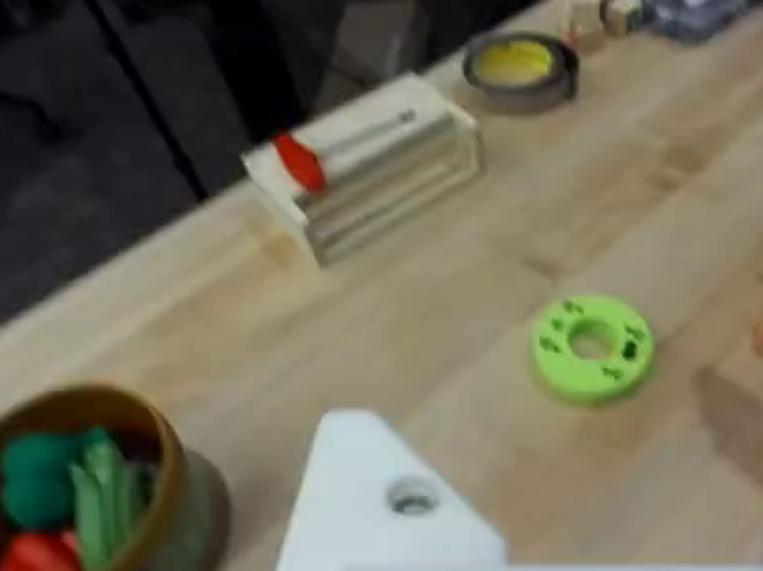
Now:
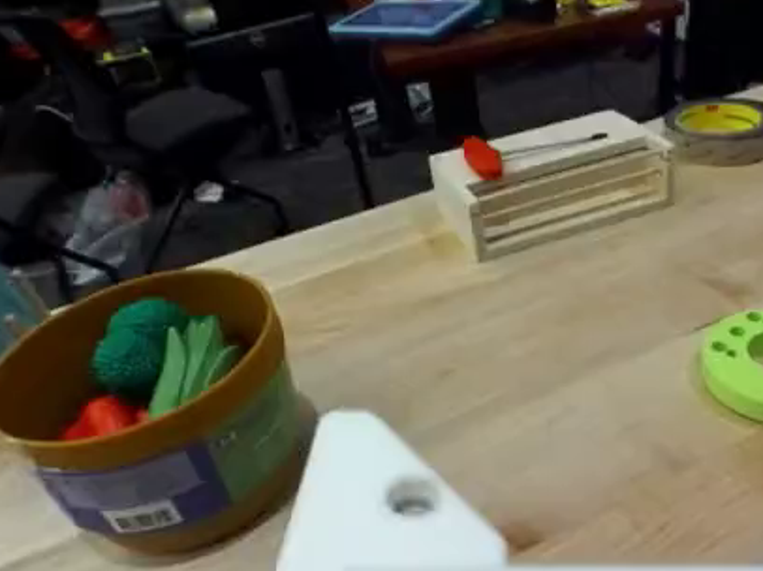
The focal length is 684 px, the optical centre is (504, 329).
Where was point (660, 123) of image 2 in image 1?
[459, 71]
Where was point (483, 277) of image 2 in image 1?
[329, 285]
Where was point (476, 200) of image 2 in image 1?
[305, 216]
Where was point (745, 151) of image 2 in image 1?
[541, 101]
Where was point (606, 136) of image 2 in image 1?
[413, 115]
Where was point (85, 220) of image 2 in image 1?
out of view
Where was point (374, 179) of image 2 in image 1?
[144, 55]
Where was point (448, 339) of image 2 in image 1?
[314, 364]
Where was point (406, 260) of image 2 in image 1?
[249, 276]
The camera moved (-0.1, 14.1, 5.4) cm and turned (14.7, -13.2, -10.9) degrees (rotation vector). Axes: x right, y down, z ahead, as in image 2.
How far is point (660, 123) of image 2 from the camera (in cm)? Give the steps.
Match in image 1: (459, 71)
Lens distortion: small
With the camera's turn undone = (459, 71) rotated by (-14.7, 13.2, 10.9) degrees = (647, 266)
Parallax in y = 266 − 123 = 143 px
Pixels from centre = 266 − 329 = -63 px
Depth = (focal length × move down − pixels from centre × move ahead) / parallax = (684 × 14.1 − (-63) × 5.4) / 143 = (9644.4 − (-340.2)) / 143 = 9984.6 / 143 = 69.8 cm
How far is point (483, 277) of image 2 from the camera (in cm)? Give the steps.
Match in image 1: (329, 285)
Lens distortion: small
With the camera's turn undone = (329, 285) rotated by (-14.7, 13.2, 10.9) degrees = (484, 443)
Parallax in y = 443 − 277 = 166 px
Pixels from centre = 443 − 329 = 114 px
Depth = (focal length × move down − pixels from centre × move ahead) / parallax = (684 × 14.1 − 114 × 5.4) / 166 = (9644.4 − 615.6) / 166 = 9028.8 / 166 = 54.4 cm
